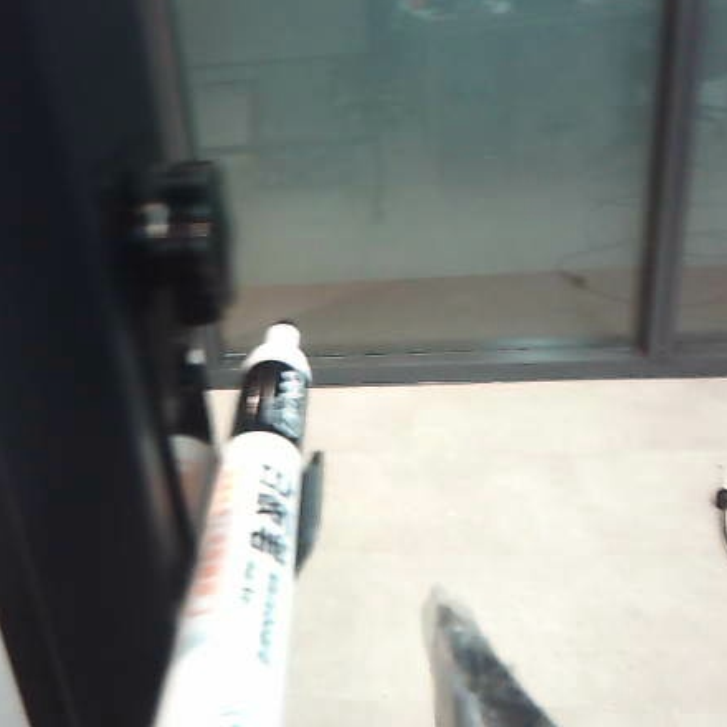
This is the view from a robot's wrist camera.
lateral correction for the pen at (263, 547) (centimeters) ... right 0.8
up/down move to align with the black clip at (179, 238) (tool frame) (centimeters) ... up 4.3
depth to the black clip at (179, 238) (centimeters) ... 9.1
the pen at (263, 547) forward offset from the jaw tips along the gripper's axis (centimeters) ... 1.3
